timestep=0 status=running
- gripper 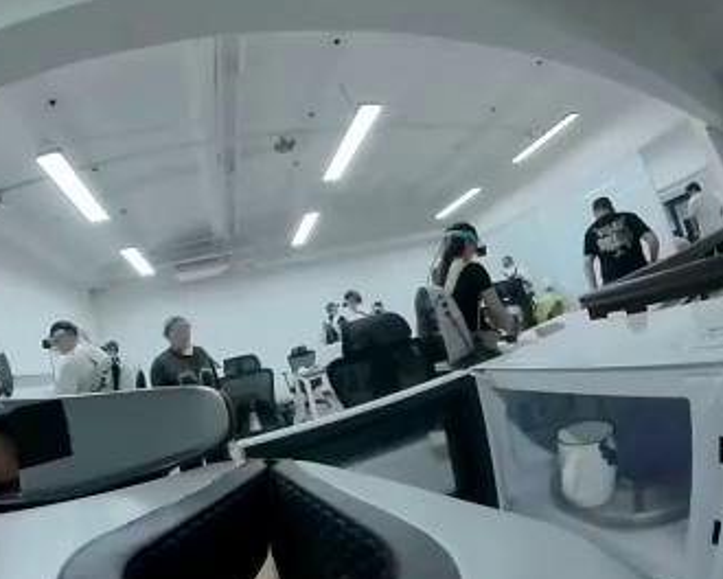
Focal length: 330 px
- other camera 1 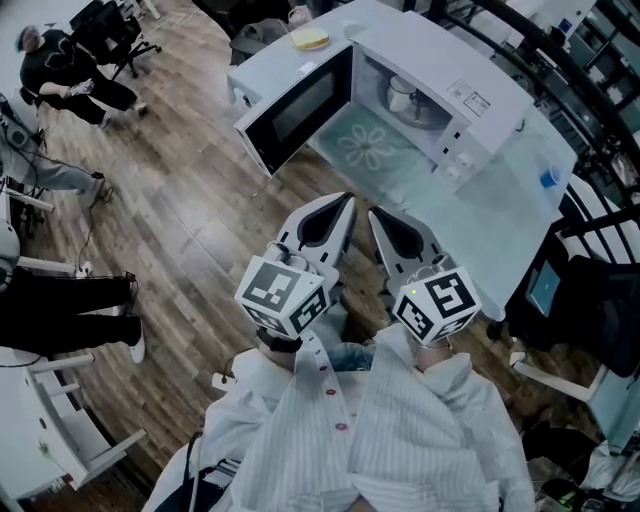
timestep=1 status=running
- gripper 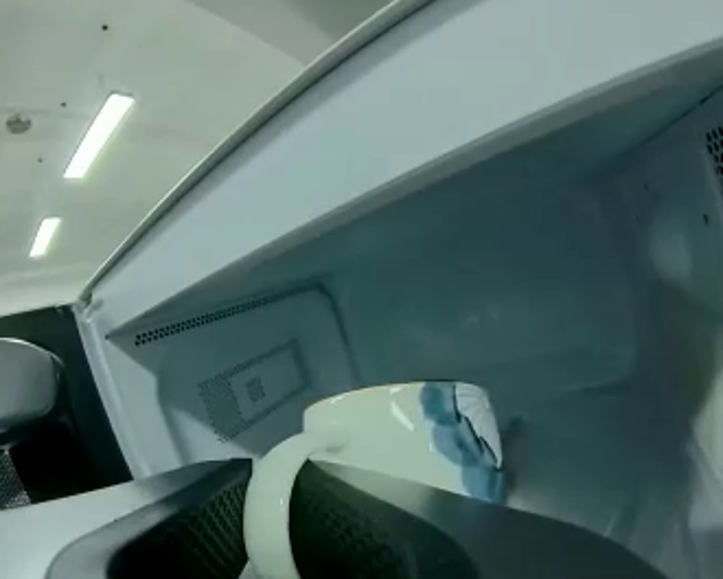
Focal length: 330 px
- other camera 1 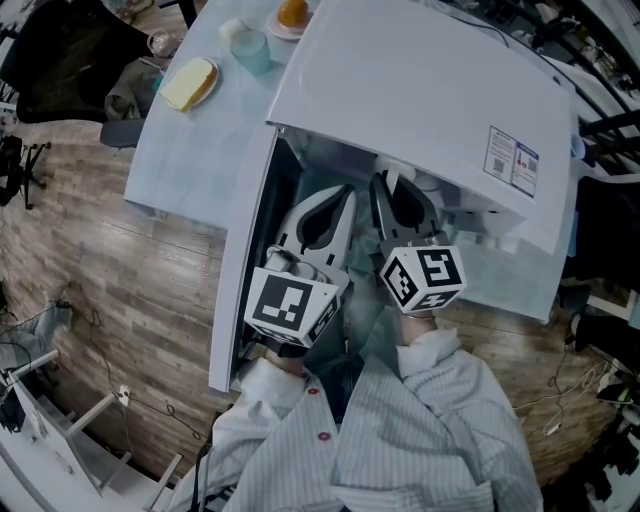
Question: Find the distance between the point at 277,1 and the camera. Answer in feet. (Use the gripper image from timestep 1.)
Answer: The camera is 4 ft from the point at 277,1.

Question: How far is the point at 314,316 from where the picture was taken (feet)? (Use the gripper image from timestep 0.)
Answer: The depth is 17 ft.

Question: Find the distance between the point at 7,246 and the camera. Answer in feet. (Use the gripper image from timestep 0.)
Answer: About 8 ft.

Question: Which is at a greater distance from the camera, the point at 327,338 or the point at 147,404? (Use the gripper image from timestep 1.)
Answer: The point at 327,338.

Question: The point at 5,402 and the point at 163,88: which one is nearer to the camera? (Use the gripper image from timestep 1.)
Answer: It's the point at 5,402.

